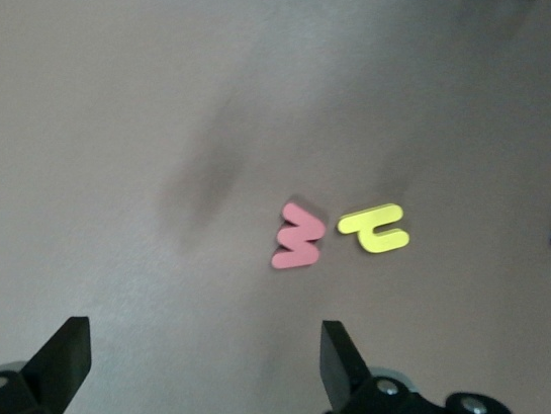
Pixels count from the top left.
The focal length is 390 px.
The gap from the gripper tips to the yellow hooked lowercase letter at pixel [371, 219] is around 10.6 cm.
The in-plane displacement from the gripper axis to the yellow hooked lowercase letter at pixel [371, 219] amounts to 8.5 cm right and 4.4 cm up.
